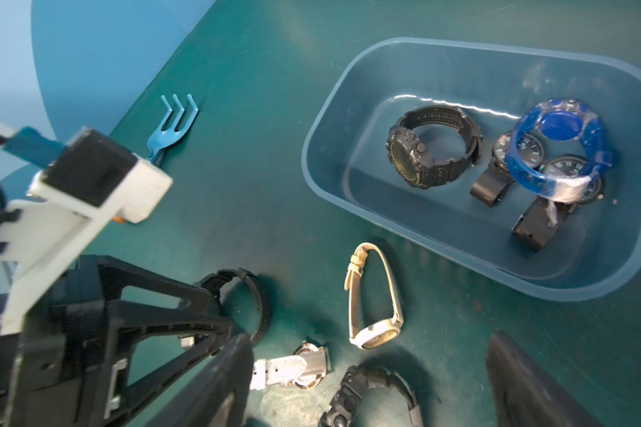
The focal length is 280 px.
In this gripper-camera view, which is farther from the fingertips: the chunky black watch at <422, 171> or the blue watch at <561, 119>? The blue watch.
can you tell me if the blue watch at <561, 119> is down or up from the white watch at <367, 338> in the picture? Up.
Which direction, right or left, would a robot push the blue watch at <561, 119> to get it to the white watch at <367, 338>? Left.
